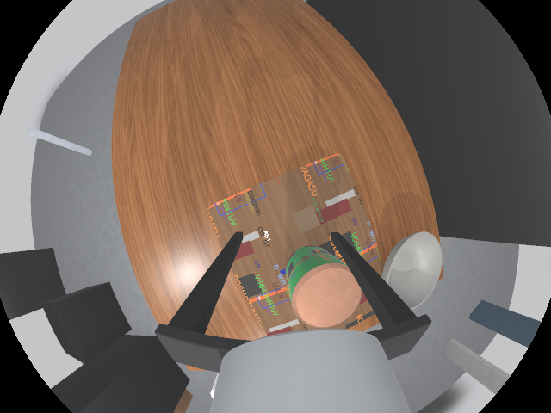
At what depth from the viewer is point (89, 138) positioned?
1.090 m

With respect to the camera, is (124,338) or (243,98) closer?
(243,98)

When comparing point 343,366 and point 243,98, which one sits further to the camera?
point 243,98

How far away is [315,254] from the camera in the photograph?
201 mm

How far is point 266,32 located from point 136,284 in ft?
5.471

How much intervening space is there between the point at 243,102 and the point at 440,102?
524 millimetres

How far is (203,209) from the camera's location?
266 millimetres

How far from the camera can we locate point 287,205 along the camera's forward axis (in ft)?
0.872

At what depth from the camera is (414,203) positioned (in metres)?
0.269

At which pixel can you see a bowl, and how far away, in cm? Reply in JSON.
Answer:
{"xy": [414, 268], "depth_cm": 25.7}

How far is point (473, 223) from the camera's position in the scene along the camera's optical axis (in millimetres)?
295

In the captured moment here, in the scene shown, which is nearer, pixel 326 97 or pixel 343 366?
pixel 343 366

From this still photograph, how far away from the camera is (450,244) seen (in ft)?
3.479

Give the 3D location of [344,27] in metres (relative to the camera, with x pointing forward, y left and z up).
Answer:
(0.444, -0.290, 0.750)

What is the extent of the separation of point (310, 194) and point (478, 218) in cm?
52.1

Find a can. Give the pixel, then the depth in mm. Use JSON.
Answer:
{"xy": [321, 287], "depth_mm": 152}

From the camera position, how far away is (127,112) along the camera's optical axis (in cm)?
27.5

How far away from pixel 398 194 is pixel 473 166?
12.43 inches

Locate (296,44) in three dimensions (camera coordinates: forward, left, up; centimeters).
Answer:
(28.3, -4.7, 35.9)
